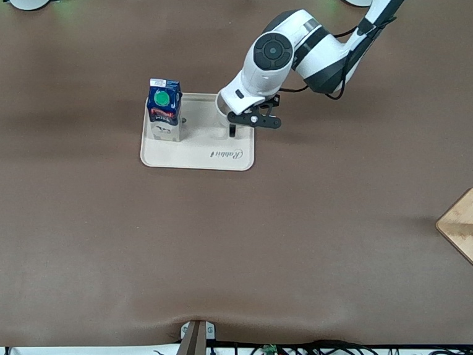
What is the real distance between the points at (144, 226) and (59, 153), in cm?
31.2
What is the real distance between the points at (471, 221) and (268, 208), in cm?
50.7
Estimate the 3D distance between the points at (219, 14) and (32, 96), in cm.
61.0
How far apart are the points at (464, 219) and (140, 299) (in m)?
0.830
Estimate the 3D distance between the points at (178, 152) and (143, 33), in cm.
39.4
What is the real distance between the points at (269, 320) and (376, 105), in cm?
64.6
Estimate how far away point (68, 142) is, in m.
1.129
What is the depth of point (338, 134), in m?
1.120
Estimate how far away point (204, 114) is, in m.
1.146
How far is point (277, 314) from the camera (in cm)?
95.8
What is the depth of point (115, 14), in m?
1.273
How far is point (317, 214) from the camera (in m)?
1.044
